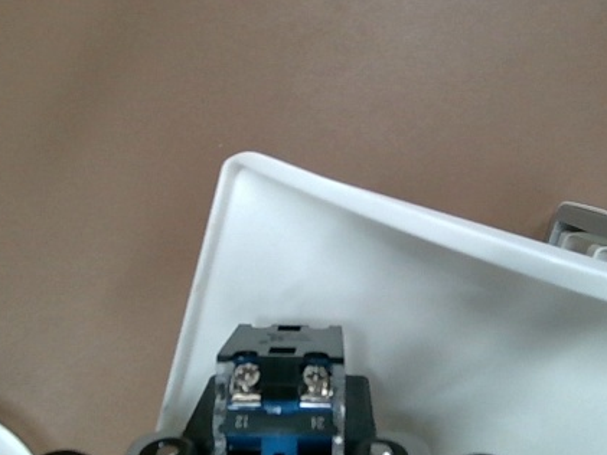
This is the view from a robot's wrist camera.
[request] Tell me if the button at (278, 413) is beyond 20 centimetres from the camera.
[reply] Nope.
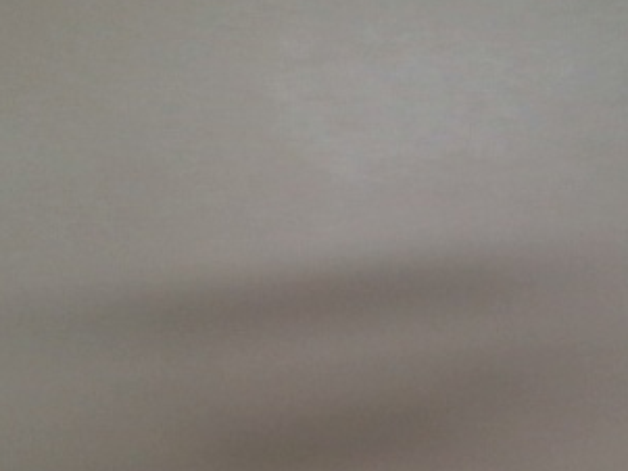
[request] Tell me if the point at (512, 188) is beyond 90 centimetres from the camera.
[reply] Nope.
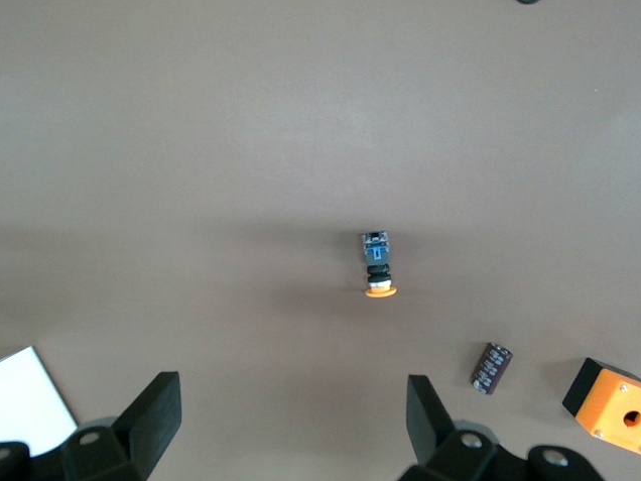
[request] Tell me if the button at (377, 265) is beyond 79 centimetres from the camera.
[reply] Nope.
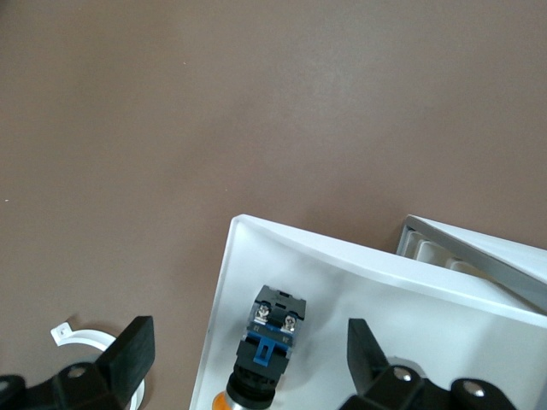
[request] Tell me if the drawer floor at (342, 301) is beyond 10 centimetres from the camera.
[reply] Yep.
